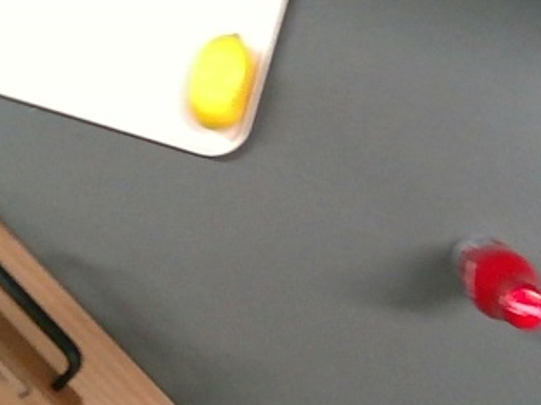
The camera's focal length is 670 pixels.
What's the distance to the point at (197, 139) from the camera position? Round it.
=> Around 0.62 m
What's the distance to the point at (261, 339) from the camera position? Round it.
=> Around 0.63 m
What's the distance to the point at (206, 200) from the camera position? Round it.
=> Around 0.62 m
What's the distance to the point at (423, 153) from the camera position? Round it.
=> Around 0.59 m
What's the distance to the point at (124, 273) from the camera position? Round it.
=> Around 0.64 m
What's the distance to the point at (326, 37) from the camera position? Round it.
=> Around 0.60 m
